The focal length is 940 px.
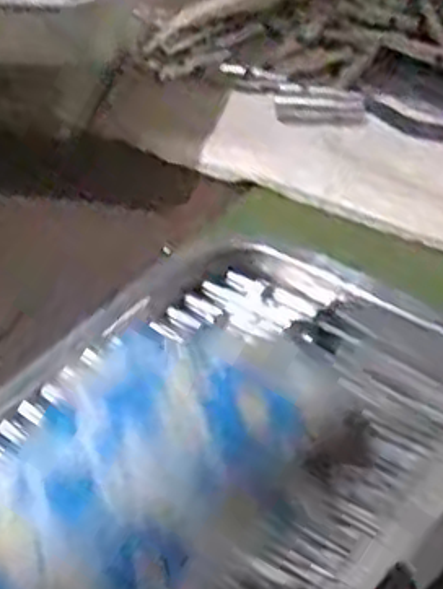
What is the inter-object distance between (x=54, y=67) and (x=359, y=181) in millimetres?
186

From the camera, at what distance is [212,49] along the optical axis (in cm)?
62.2

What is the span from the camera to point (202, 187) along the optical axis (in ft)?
1.824

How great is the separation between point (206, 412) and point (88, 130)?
35.2 cm

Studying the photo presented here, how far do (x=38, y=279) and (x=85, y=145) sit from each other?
0.088m

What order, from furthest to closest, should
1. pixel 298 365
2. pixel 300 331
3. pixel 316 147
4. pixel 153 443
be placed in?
pixel 316 147
pixel 300 331
pixel 298 365
pixel 153 443

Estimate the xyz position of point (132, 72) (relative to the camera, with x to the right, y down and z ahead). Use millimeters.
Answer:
(-58, -137, 618)

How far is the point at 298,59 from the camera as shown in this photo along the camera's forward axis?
0.617m

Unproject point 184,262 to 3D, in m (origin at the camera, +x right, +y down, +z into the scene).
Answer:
(-0.019, -0.014, 0.463)

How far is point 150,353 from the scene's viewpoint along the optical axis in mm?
283

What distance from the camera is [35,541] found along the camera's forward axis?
0.797 ft

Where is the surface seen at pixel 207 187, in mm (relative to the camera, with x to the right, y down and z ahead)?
(-9, -59, 555)

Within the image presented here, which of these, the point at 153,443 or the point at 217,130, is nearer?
the point at 153,443

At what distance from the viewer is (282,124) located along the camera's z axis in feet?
1.896

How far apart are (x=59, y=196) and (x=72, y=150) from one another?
0.029m

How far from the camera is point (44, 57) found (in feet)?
1.832

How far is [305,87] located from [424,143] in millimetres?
84

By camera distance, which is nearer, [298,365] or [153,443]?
[153,443]

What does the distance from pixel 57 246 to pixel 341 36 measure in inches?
8.49

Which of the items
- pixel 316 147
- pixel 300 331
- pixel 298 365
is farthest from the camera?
pixel 316 147

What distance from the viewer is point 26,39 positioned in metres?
0.552

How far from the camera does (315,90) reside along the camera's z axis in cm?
59.5
